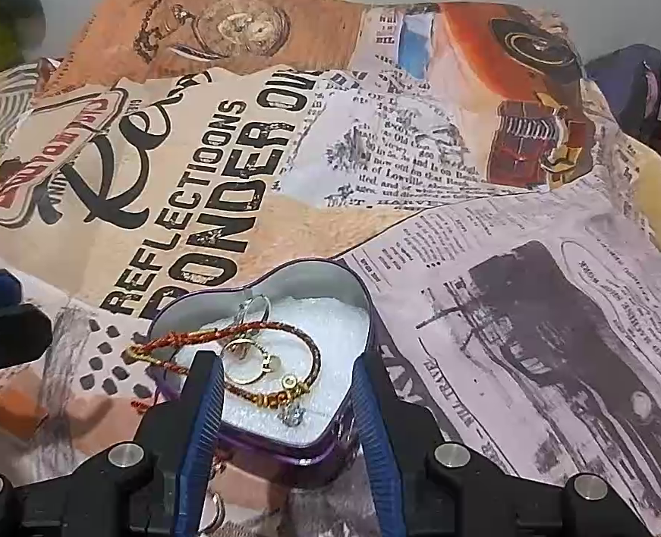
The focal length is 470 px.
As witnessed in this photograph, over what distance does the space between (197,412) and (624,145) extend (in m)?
0.519

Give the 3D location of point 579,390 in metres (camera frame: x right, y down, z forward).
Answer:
(0.119, 0.058, 0.195)

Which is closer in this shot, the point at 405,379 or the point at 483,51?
the point at 405,379

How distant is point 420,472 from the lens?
79mm

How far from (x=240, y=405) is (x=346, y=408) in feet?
0.139

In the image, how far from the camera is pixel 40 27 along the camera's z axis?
1341mm

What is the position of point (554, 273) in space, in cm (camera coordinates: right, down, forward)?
(13.0, 0.4, 25.0)

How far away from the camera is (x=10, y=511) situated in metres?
0.057

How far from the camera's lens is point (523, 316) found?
0.232 meters

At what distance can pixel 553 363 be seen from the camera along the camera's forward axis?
0.209 meters

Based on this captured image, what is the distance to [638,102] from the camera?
1067 mm

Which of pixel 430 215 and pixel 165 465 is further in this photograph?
pixel 430 215

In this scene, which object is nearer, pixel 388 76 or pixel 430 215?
pixel 430 215

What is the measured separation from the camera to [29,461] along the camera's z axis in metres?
0.164

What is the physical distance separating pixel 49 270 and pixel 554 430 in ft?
0.958

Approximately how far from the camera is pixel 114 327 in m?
0.239

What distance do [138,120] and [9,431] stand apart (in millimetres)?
284
